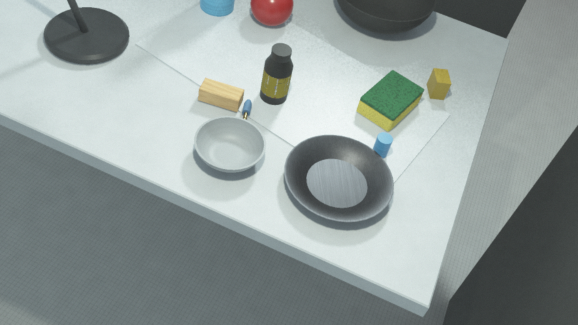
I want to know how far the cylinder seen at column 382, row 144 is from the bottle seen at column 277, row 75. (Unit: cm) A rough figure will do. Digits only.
18
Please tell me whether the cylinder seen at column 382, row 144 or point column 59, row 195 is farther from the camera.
point column 59, row 195
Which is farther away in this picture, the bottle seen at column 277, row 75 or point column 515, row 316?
point column 515, row 316
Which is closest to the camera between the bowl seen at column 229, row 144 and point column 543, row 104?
bowl seen at column 229, row 144
